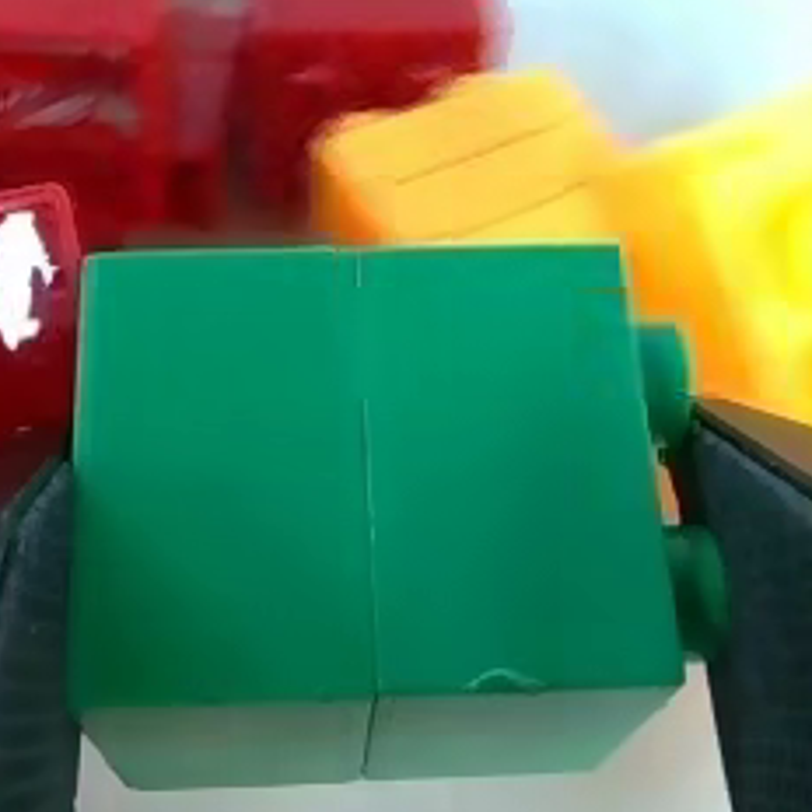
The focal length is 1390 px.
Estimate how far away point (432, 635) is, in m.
0.086
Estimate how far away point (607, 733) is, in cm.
9.6
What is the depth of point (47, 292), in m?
0.109
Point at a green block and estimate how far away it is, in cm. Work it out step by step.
Pixel: (530, 642)
Edges: (373, 513), (660, 510)
Apparent size = √((660 − 373)² + (513 − 510)²) = 287 px
True size ≈ 1.9 cm
Distance = focal length × true size ÷ apparent size = 1390 × 1.9 ÷ 287 = 9.2 cm
